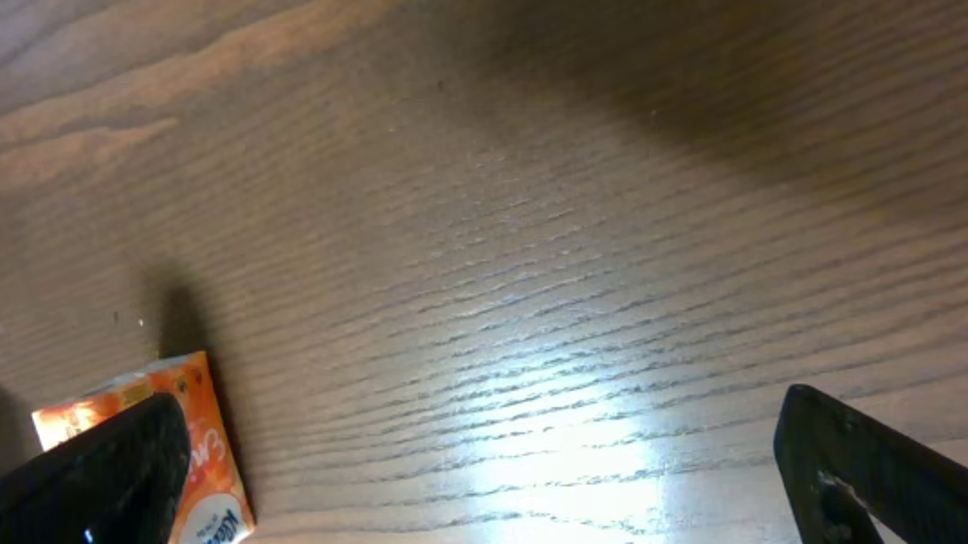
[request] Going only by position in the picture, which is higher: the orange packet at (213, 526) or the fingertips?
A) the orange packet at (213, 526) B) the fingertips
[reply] B
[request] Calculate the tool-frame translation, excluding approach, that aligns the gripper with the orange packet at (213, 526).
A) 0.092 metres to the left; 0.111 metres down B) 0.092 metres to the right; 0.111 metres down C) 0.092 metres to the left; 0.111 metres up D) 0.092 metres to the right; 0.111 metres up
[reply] A
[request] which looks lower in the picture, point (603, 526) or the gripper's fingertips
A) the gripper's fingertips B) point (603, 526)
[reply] B
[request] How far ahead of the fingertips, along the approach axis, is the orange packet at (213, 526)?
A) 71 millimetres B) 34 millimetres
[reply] A
